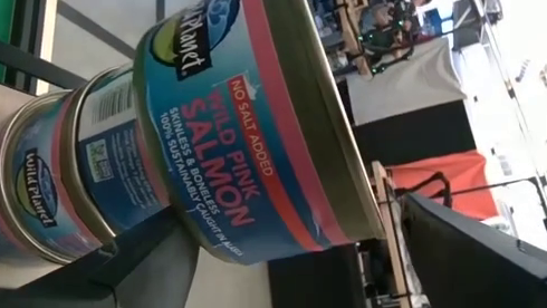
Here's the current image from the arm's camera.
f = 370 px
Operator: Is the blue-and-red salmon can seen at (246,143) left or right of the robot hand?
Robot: Left, no doubt.
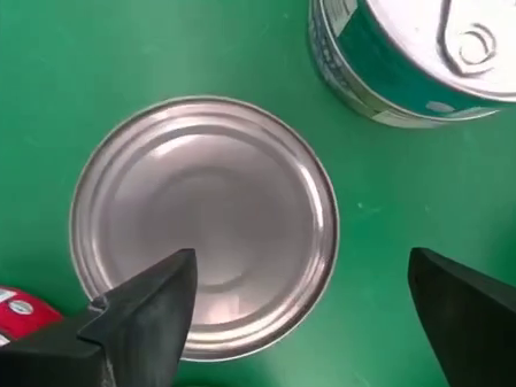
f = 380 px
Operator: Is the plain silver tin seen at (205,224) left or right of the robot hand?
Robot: Left, no doubt.
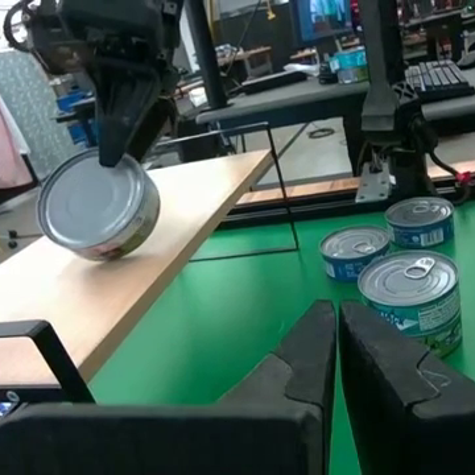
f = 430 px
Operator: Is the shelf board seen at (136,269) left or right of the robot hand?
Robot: Left, no doubt.
